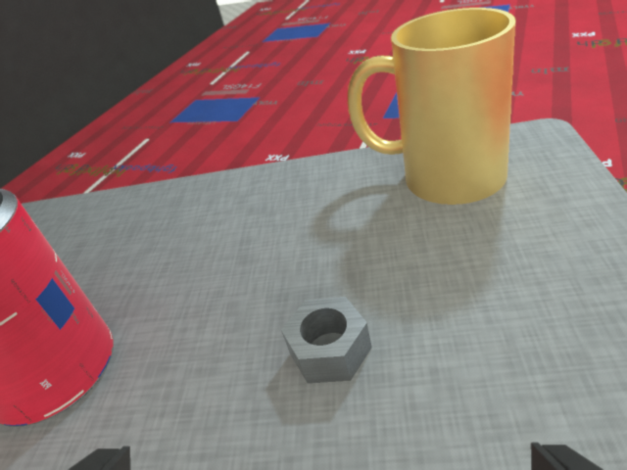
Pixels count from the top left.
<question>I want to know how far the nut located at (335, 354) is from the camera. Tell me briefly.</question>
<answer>The camera is 23.2 centimetres from the nut located at (335, 354).</answer>
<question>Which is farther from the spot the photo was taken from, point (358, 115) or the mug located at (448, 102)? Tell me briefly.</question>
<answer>Farther: point (358, 115)</answer>
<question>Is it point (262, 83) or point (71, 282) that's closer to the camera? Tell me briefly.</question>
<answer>Point (71, 282), it seems.</answer>
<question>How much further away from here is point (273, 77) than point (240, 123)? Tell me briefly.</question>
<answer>Around 8.6 centimetres, I think.</answer>
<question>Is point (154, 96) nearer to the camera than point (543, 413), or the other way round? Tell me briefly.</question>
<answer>Point (543, 413) is nearer.</answer>
